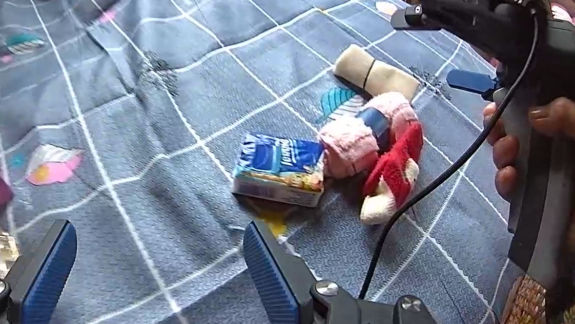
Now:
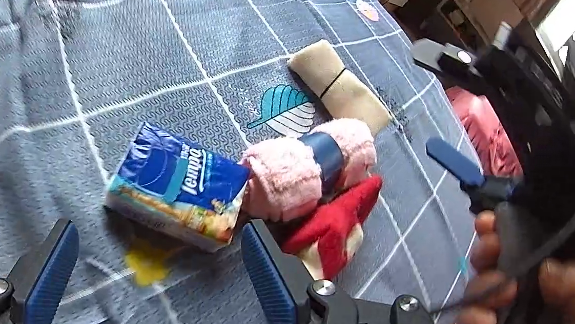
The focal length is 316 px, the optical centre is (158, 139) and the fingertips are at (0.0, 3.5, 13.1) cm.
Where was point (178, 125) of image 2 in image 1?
[268, 132]
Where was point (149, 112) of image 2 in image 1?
[246, 129]
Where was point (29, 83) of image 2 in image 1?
[159, 127]
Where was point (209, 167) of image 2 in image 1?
[296, 147]
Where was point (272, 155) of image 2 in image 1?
[335, 129]
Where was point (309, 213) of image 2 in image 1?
[374, 162]
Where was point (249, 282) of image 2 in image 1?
[344, 223]
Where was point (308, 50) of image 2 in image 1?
[343, 56]
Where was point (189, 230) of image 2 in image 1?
[293, 189]
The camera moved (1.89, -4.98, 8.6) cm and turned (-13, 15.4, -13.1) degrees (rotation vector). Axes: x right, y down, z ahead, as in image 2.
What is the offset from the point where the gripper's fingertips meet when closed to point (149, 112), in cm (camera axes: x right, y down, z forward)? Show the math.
In image 1: (246, 129)
Lens distortion: small
Without the rotation = (246, 129) rotated by (13, -15.4, 13.1) degrees = (169, 68)
Disparity in y = 68 - 112 = -44 px
Pixels from centre = 68 - 139 = -71 px
Depth = (focal length * move down - pixels from centre * move ahead) / disparity = (316 * (-4.98) - (-71) * 8.6) / (-44) = (-1573.68 - (-610.6)) / (-44) = -963.08 / (-44) = 21.9 cm
Right of the camera = (x - centre x) * depth / focal length = (149 - 158) * 21.9 / 316 = -0.6 cm
Down from the camera = (y - centre y) * depth / focal length = (112 - 139) * 21.9 / 316 = -1.9 cm
Offset = (right, down, depth) - fingertips = (-0.6, -1.9, 21.9) - (0.0, 3.5, 13.1) = (-0.6, -5.4, 8.8) cm
Would the fingertips close on that exact spot? no
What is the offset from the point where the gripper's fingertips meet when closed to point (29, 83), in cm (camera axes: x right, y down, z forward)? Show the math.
In image 1: (159, 127)
Lens distortion: too large to triangulate
Depth: about 20.7 cm
Right of the camera: about -9.1 cm
Down from the camera: about -3.9 cm
Offset = (right, down, depth) - fingertips = (-9.1, -3.9, 20.7) - (0.0, 3.5, 13.1) = (-9.1, -7.4, 7.6) cm
Would the fingertips close on that exact spot? no
